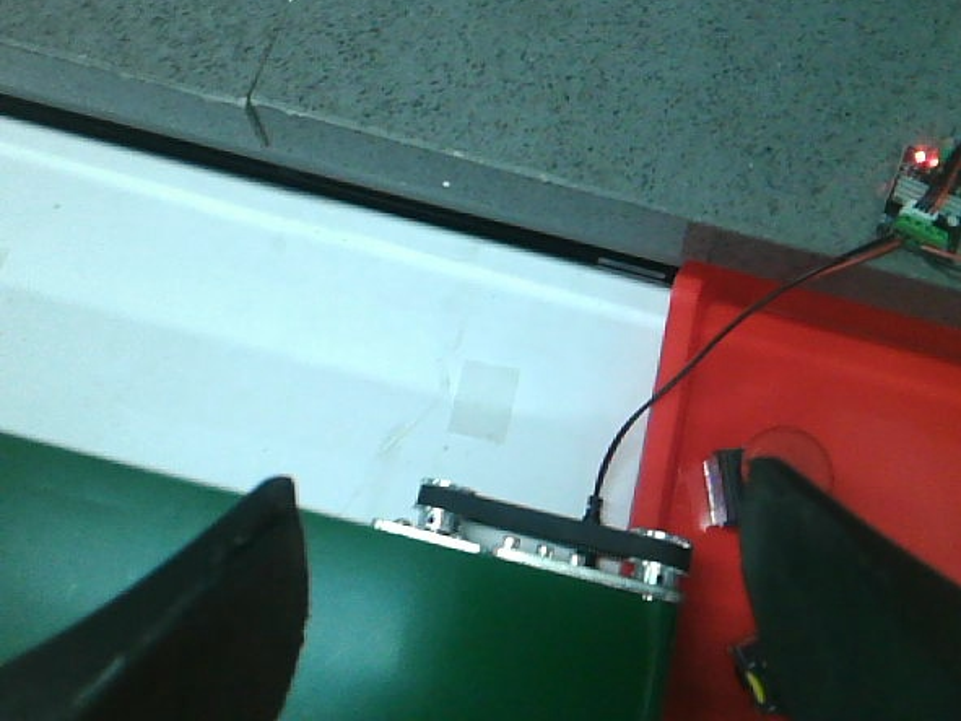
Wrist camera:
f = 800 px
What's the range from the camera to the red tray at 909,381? 43.1 cm
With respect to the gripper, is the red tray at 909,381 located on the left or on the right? Right
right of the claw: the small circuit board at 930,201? Yes
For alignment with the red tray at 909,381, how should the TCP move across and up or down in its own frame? 20.6 cm right / 11.5 cm down
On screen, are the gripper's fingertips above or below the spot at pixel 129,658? Above
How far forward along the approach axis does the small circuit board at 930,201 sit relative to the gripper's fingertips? 24.6 cm
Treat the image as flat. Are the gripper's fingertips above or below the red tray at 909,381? Below
